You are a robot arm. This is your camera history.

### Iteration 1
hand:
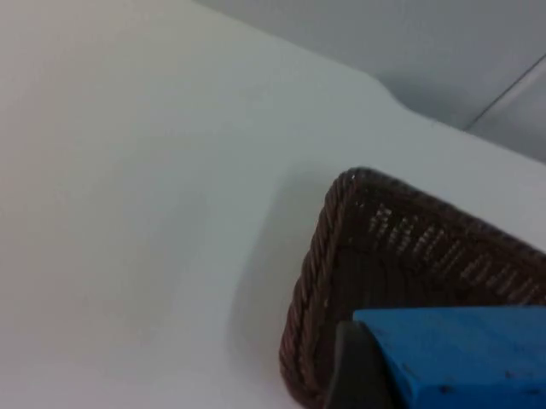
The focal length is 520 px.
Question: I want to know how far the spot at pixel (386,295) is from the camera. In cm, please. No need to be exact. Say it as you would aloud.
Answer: forty-two centimetres

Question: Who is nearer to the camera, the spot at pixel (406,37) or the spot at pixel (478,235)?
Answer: the spot at pixel (478,235)

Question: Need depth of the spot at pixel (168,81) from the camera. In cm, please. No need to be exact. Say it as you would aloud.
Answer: forty-six centimetres


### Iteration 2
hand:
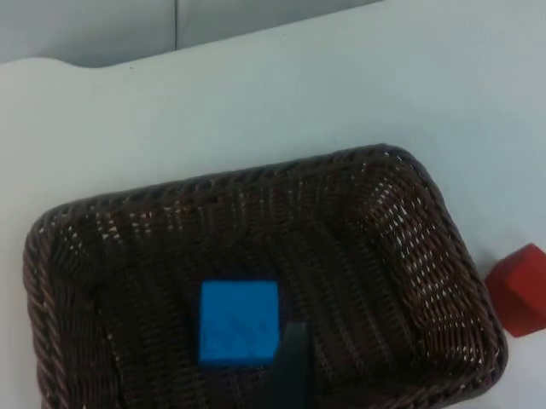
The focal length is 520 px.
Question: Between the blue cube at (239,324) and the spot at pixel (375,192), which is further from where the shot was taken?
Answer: the spot at pixel (375,192)

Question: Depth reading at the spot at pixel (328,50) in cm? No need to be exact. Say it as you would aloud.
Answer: fifty-three centimetres

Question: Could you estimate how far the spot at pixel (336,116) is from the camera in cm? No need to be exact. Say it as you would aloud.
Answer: fifty centimetres

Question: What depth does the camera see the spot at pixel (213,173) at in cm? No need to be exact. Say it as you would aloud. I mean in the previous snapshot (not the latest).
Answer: forty-three centimetres


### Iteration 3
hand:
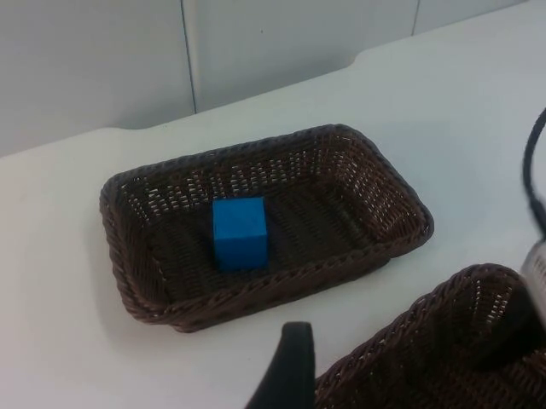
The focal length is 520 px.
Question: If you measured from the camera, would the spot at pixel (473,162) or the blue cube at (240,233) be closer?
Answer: the blue cube at (240,233)

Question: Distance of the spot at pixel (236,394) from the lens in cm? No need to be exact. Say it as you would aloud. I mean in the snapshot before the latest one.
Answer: thirty-six centimetres

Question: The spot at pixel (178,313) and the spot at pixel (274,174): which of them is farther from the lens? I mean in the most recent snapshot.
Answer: the spot at pixel (274,174)

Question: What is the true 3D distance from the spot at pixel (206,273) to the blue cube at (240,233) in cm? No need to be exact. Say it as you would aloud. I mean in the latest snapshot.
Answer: six centimetres

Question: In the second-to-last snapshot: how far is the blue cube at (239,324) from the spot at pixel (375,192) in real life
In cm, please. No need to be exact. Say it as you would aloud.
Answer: sixteen centimetres

